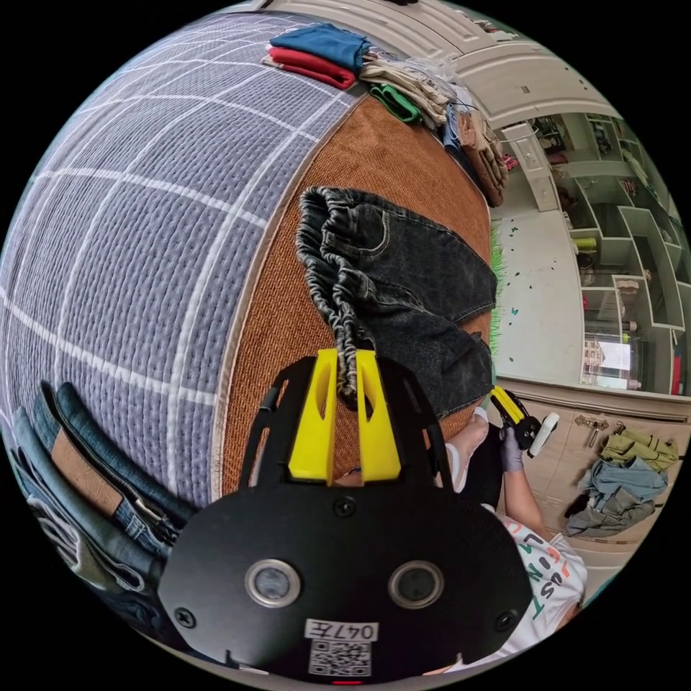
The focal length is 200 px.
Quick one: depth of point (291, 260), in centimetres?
29.7
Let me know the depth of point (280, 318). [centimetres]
29.5
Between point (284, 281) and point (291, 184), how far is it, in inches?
7.3
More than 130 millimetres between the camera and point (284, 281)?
yes
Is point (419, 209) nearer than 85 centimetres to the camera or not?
yes
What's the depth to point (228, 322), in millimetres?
253
